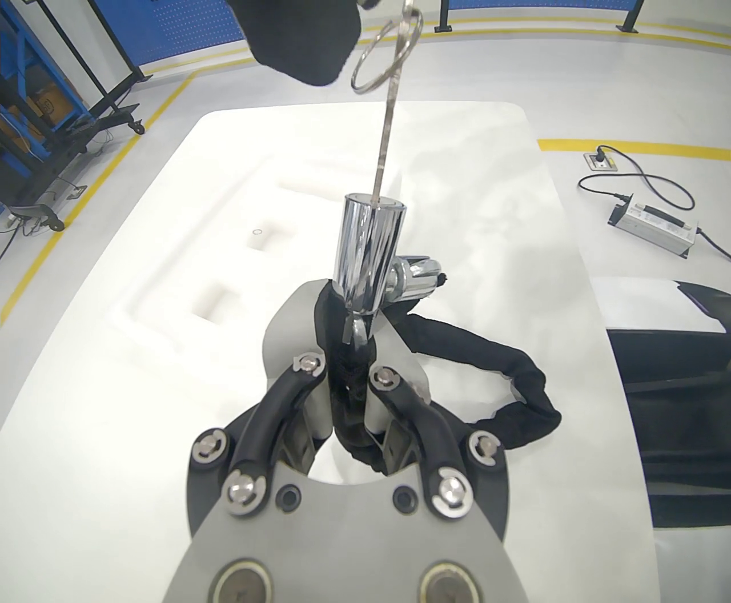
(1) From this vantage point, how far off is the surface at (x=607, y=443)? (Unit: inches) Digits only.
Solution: 7.8
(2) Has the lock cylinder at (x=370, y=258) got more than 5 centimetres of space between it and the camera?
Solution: Yep.
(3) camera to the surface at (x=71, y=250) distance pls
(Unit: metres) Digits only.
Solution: 1.388
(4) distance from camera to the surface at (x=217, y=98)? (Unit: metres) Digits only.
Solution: 2.065
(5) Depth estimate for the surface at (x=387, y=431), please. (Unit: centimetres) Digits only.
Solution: 8.1
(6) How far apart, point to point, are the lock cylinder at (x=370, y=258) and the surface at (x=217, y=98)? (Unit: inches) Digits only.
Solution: 108.6
